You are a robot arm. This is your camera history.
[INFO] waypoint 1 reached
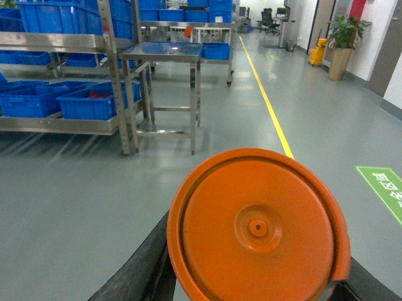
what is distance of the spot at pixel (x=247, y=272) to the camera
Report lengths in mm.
Roughly 66 millimetres from the viewpoint.
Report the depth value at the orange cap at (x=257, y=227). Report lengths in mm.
About 68 millimetres.
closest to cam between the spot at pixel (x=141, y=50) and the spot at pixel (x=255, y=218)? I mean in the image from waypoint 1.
The spot at pixel (x=255, y=218) is closer.
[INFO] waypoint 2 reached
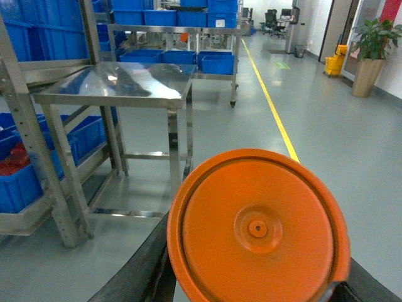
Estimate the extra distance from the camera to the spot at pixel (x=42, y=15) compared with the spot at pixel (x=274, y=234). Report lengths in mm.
997 millimetres.
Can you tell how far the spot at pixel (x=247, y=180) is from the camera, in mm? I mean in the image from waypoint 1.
Roughly 69 millimetres.
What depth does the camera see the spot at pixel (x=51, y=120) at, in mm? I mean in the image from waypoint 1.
Looks like 1752 millimetres.
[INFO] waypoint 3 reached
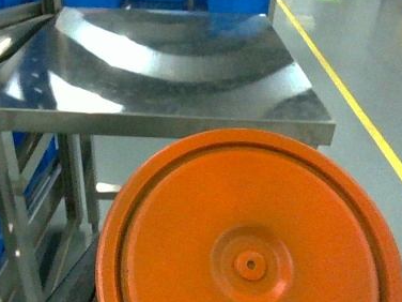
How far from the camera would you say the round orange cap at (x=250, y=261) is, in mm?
About 68 millimetres.
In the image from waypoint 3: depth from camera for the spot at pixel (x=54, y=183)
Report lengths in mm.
1304 millimetres.
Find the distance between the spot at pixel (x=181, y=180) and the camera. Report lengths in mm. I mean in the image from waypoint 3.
It's 67 millimetres away.
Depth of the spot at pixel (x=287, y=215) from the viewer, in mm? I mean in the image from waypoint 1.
It's 68 millimetres away.
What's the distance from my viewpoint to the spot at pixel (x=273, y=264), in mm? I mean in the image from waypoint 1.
It's roughly 66 millimetres from the lens.
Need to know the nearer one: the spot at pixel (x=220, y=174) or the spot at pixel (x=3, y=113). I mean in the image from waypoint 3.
The spot at pixel (x=220, y=174) is the nearer one.
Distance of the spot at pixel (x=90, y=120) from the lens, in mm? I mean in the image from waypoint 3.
Around 617 millimetres.
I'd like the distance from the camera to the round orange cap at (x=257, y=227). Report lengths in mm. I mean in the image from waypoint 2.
Close to 68 millimetres.
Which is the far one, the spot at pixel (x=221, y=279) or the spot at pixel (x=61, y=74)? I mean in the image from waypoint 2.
The spot at pixel (x=61, y=74), by depth.
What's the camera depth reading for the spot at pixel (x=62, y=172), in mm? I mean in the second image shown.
Maybe 1235 millimetres.
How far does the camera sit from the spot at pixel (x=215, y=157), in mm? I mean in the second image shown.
About 70 millimetres.
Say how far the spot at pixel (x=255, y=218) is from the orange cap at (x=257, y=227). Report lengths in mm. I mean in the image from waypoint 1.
About 3 millimetres, straight-line.
